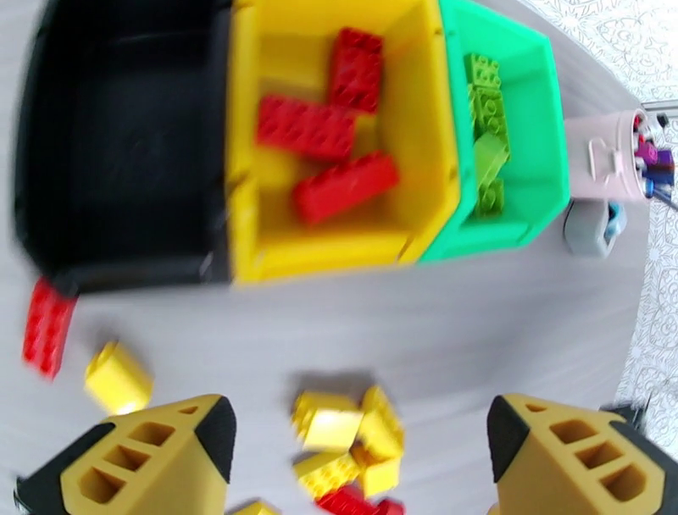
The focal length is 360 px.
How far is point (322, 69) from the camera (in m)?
0.23
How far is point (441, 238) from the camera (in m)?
0.22
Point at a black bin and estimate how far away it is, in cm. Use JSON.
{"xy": [121, 207], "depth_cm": 18.9}
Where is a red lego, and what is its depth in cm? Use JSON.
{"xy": [347, 185], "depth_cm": 21.0}
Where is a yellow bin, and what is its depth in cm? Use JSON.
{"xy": [280, 38], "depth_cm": 21.3}
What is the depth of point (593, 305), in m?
0.42
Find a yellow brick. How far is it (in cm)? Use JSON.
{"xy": [325, 421], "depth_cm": 23.0}
